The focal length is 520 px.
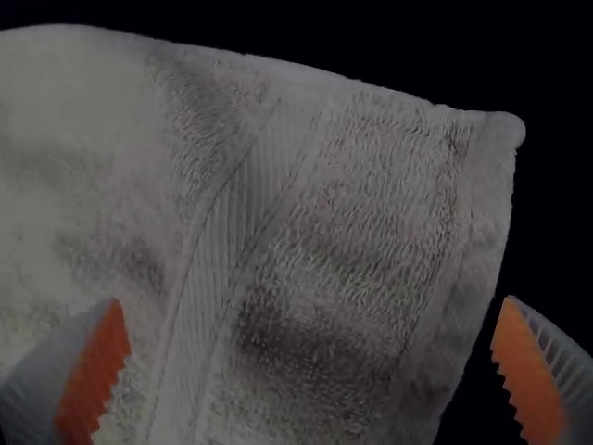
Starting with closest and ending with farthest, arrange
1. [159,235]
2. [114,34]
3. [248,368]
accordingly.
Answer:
[248,368] → [159,235] → [114,34]

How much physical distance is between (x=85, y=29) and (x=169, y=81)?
0.257ft

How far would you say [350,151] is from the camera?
154mm

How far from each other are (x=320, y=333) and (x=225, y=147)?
6.8cm

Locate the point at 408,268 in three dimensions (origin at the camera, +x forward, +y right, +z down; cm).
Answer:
(13.9, 2.9, 1.0)

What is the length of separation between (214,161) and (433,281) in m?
0.079

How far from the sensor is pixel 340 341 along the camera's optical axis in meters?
0.136

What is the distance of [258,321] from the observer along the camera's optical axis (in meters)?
0.144

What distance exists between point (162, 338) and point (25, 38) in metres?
0.205

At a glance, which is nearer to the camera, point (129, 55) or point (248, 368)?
point (248, 368)

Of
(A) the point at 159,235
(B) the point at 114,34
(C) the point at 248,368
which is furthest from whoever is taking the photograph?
(B) the point at 114,34

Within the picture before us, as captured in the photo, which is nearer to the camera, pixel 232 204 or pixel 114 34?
pixel 232 204

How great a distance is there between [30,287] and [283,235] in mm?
118

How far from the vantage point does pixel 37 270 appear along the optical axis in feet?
0.609

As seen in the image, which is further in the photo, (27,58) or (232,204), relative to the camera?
(27,58)

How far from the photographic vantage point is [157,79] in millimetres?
182

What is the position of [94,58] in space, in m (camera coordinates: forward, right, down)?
(0.201, -0.095, -0.078)

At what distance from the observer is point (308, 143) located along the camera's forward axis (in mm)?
159

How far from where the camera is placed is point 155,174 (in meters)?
0.172

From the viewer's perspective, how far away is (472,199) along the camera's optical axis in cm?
13.7

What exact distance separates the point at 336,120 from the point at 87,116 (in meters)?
0.110

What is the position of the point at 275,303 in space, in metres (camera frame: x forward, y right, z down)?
(0.143, -0.008, 0.020)

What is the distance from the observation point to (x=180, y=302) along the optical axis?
6.16 inches
